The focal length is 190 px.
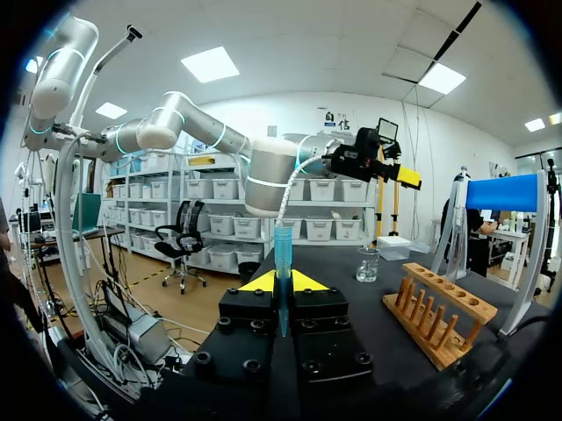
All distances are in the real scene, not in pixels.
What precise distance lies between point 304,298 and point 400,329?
0.278 m

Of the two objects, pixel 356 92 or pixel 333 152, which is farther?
pixel 356 92

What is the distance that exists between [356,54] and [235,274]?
121.52 inches

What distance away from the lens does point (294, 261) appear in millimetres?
621

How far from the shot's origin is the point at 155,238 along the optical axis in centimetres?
231.3

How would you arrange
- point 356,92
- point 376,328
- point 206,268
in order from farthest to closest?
point 356,92
point 206,268
point 376,328

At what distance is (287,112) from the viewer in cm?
247.2

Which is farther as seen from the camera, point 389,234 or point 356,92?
point 356,92

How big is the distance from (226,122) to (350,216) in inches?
89.88

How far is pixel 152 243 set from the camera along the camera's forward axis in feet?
7.384

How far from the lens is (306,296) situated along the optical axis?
83 mm

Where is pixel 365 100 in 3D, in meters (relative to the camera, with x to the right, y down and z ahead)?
(1.248, -1.615, 2.327)

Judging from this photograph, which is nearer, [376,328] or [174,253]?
[376,328]

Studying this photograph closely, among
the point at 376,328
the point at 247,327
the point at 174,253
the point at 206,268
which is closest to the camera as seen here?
the point at 247,327

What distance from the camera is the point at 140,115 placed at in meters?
2.567

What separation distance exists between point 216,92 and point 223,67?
0.700 meters

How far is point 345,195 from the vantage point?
190.1cm

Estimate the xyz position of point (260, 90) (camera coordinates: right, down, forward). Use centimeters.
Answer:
(-37.3, -175.3, 243.5)

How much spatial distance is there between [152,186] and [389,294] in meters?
2.934

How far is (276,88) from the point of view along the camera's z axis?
2.371 meters

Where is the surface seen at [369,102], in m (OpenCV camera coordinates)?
(1.302, -1.588, 2.320)

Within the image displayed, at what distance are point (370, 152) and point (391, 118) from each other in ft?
8.911

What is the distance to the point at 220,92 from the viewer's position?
240.7 centimetres
